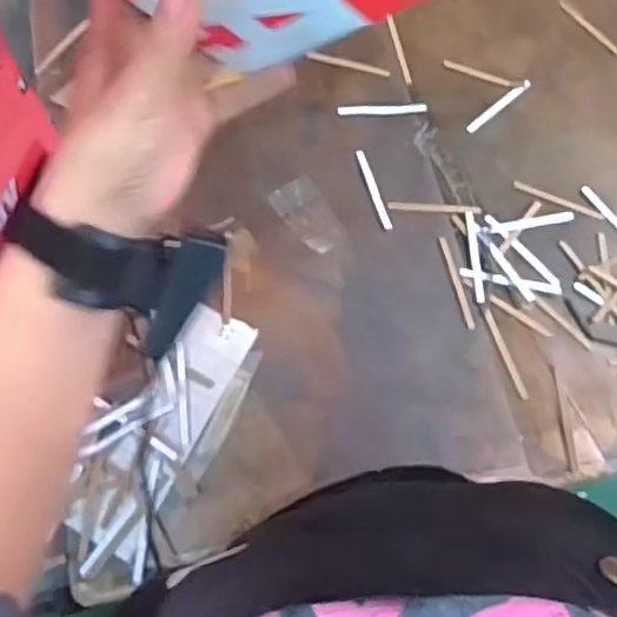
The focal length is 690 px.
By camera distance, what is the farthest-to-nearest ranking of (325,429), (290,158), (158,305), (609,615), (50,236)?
(290,158) → (325,429) → (158,305) → (50,236) → (609,615)

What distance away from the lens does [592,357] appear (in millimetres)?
656

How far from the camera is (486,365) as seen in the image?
660mm

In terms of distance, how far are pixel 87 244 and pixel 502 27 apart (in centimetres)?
61.1

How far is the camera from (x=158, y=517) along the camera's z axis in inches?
24.27

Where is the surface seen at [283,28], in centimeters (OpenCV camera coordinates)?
(-1.3, -14.2, 33.7)

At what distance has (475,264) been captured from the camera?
0.683 m

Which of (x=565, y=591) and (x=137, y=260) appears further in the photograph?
(x=137, y=260)

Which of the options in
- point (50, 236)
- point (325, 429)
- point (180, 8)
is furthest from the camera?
point (325, 429)

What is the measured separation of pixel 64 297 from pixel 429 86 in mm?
545

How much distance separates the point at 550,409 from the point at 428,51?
406 millimetres

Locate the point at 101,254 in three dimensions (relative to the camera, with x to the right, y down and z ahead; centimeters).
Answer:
(-9.8, -2.6, 32.9)

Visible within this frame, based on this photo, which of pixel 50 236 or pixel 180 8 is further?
pixel 50 236

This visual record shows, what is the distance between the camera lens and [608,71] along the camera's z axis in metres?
0.758

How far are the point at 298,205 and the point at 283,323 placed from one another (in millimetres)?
125

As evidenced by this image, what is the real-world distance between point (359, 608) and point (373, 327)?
424 mm

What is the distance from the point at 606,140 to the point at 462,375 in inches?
12.04

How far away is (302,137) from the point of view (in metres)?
0.726

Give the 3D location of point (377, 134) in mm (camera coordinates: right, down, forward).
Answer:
(74, -188, 727)

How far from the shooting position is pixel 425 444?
2.091 feet

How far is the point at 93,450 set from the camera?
631 mm

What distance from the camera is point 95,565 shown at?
61.4 centimetres
